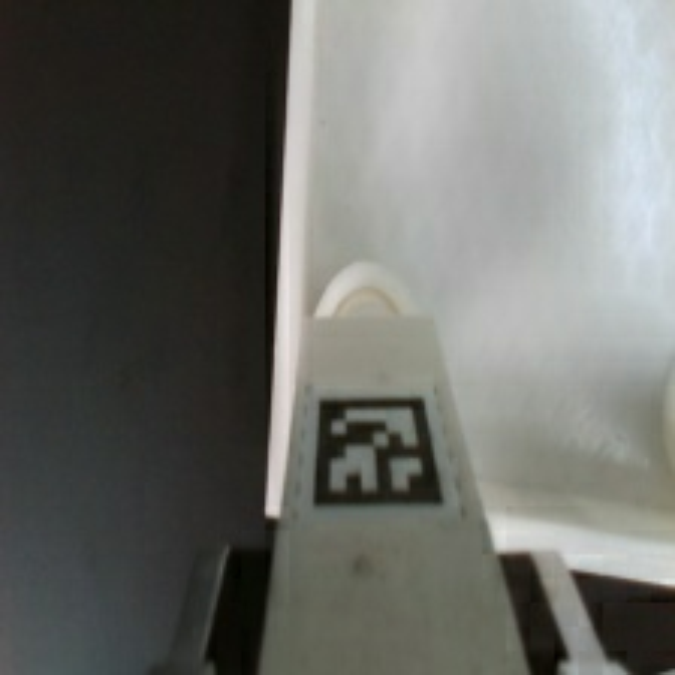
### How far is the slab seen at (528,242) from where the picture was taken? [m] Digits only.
0.153

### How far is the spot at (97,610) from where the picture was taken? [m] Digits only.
0.159

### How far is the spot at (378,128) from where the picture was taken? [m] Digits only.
0.152

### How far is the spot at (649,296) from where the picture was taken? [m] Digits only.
0.154

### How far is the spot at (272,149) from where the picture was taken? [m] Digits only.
0.154

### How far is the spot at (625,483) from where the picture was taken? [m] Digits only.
0.155

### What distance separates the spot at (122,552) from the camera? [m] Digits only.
0.159

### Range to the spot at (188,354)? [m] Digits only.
0.156

